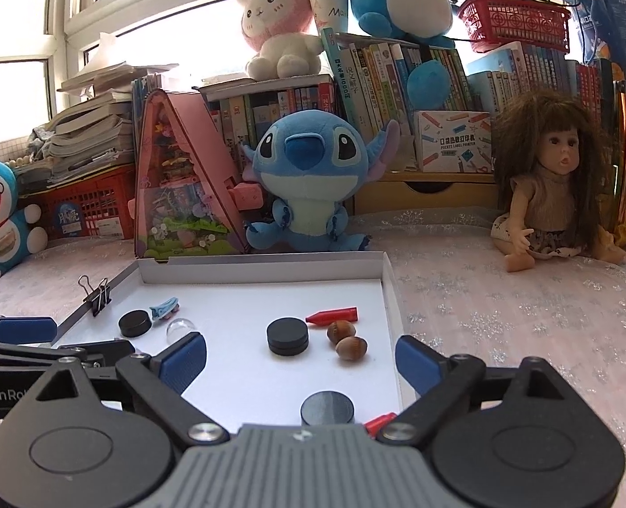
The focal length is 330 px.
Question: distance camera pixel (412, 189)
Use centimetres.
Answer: Approximately 48.3 centimetres.

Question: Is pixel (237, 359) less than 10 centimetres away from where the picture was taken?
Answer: nope

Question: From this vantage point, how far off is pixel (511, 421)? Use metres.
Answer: Maybe 0.053 metres.

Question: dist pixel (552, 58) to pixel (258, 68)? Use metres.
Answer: approx 0.525 metres

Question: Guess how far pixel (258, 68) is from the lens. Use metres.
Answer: 0.497 metres or so.

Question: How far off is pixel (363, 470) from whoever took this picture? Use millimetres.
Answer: It's about 46 millimetres away.

